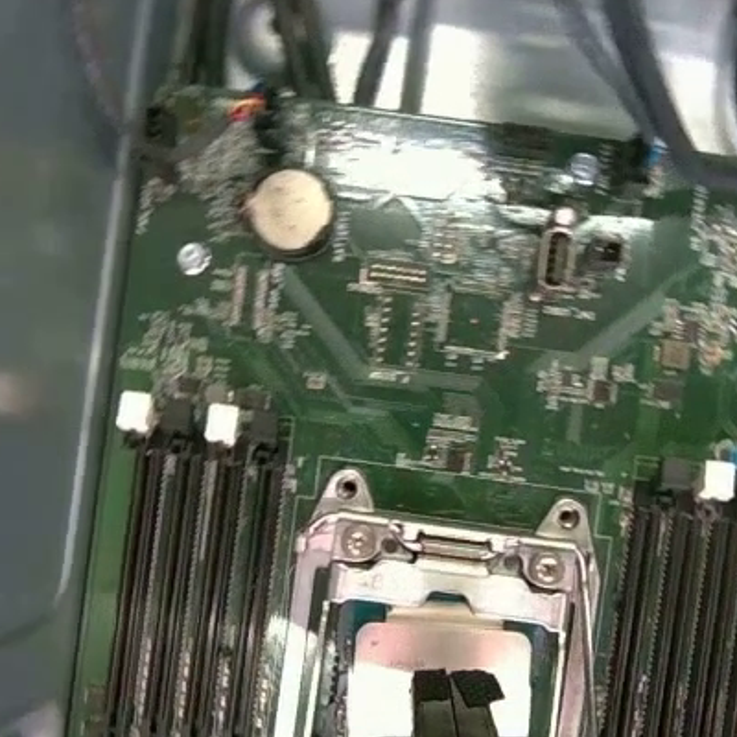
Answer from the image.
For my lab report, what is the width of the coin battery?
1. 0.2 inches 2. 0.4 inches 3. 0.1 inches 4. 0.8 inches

4

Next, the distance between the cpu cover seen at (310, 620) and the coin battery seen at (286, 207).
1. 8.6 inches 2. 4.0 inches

2

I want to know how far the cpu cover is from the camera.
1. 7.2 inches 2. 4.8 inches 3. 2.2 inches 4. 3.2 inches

1

